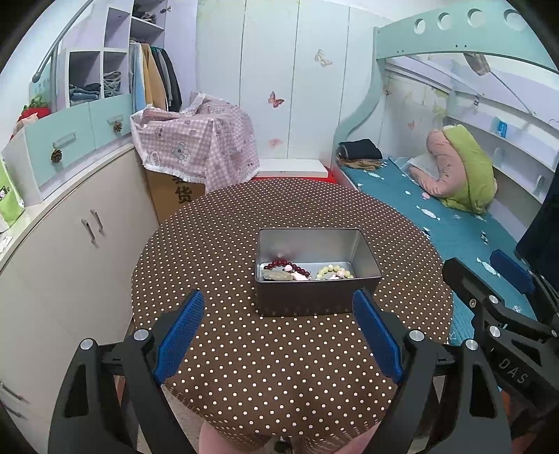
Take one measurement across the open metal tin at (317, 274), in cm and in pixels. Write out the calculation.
Actual size ≈ 11.8 cm
Endpoints: (317, 228), (317, 315)
Size in pixels = 315 − 228 = 87 px
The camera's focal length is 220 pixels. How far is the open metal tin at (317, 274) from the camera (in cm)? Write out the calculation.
Depth = focal length × actual size ÷ size in pixels = 220 × 11.8 ÷ 87 = 29.8 cm
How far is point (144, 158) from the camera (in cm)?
89.8
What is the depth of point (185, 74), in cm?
118.3
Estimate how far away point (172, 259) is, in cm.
33.2
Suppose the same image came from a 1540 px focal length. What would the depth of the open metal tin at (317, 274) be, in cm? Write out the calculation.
Depth = focal length × actual size ÷ size in pixels = 1540 × 11.8 ÷ 87 = 208.9 cm
